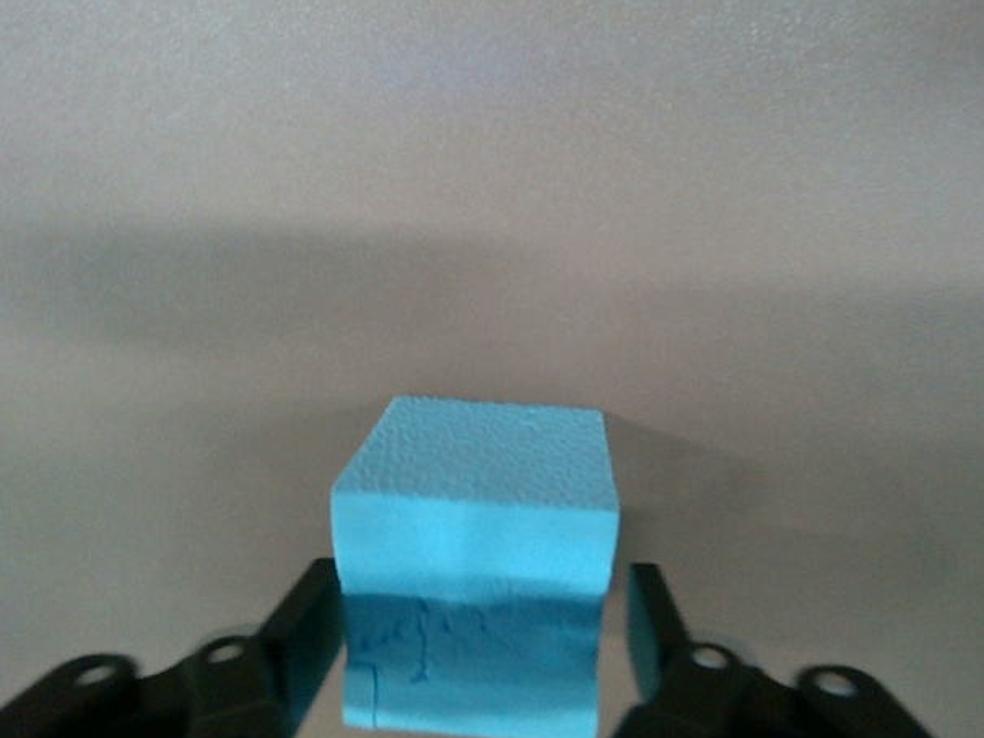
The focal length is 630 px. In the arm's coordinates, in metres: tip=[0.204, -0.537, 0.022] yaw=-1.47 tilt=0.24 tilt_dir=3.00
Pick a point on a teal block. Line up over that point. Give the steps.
Teal block: at (477, 533)
Spot straight below the gripper: (485, 607)
Gap right in the picture: about 0.003 m
Gap up in the picture: about 0.042 m
Picture right, in the arm's axes = (cos(yaw), sin(yaw)) = (cos(-1.47), sin(-1.47)) = (0.101, -0.995)
Picture up, in the arm's axes = (-sin(yaw), cos(yaw)) = (0.995, 0.101)
Move = gap right * picture right + gap up * picture up = 0.003 * (0.101, -0.995) + 0.042 * (0.995, 0.101) = (0.042, 0.001) m
New position = tip + move = (0.204, -0.537) + (0.042, 0.001) = (0.246, -0.536) m
Distance to move = sqrt(0.042^2 + 0.001^2) = 0.042 m
Lined up to begin with (within 0.02 m)? 0.042 >= 0.02, so no
